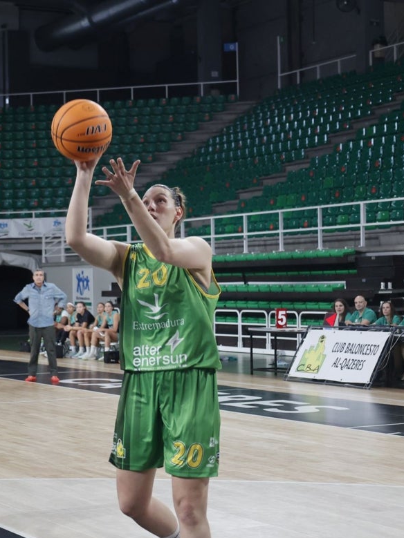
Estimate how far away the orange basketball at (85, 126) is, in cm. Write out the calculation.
Endpoints: (81, 99), (81, 162)
Real size ≈ 26.0 cm
Apparent size = 162 - 99 = 63 px
Focal length ≈ 980 px
Depth = focal length × real size / apparent size = 980 × 26.0 / 63 = 404.4 cm
